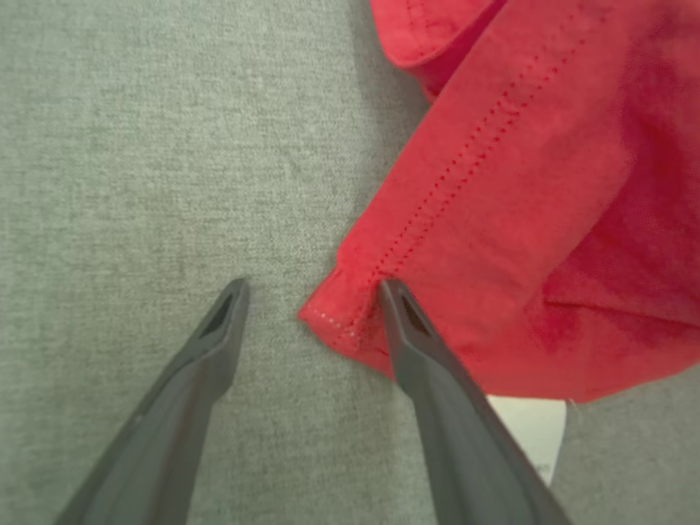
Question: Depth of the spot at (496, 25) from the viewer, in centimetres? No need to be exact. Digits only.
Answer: 9

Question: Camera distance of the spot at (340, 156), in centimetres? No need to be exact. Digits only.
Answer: 11

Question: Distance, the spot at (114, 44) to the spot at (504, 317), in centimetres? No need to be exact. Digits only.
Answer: 14

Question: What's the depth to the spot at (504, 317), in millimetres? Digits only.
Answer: 106

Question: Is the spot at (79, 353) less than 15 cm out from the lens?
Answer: yes

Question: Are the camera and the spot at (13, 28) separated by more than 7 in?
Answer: no

